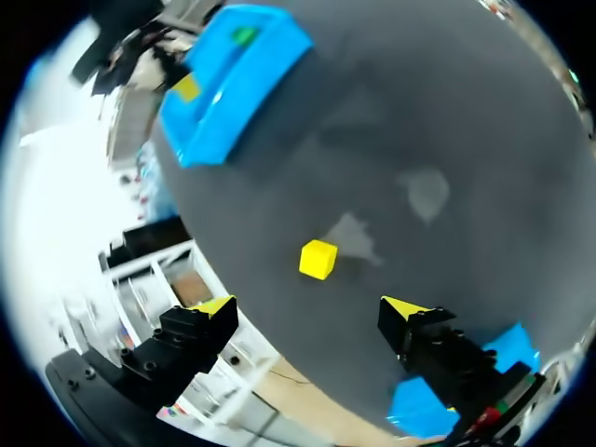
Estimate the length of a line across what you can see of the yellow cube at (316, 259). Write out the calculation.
True size ≈ 4.0 cm
Endpoints: (312, 276), (322, 242)
Size in pixels = √((322 - 312)² + (276 - 242)²) = 35 px
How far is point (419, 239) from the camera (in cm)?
17.6
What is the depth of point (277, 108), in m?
0.21
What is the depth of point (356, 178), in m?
0.19
